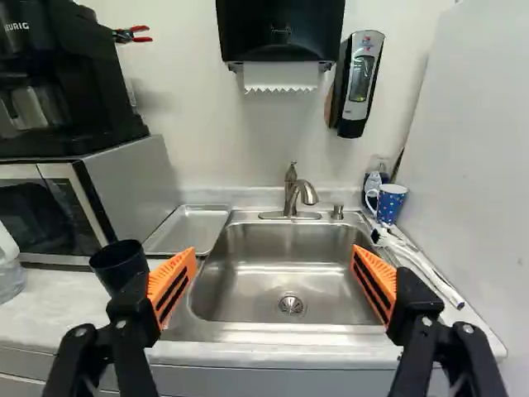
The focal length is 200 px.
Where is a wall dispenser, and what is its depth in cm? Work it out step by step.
Position in the image: (360, 51)
Endpoints: (335, 79), (375, 87)
Size in the image = √((375 − 335)² + (87 − 79)²) = 41 px
True size ≈ 12.7 cm
Depth = focal length × true size ÷ size in the image = 200 × 12.7 ÷ 41 = 62.0 cm
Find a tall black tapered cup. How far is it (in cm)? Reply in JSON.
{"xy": [116, 275], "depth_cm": 36.0}
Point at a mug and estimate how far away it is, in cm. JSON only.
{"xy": [390, 193], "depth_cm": 68.9}
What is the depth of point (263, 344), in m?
0.393
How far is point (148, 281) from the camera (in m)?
0.126
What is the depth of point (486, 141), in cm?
42.9
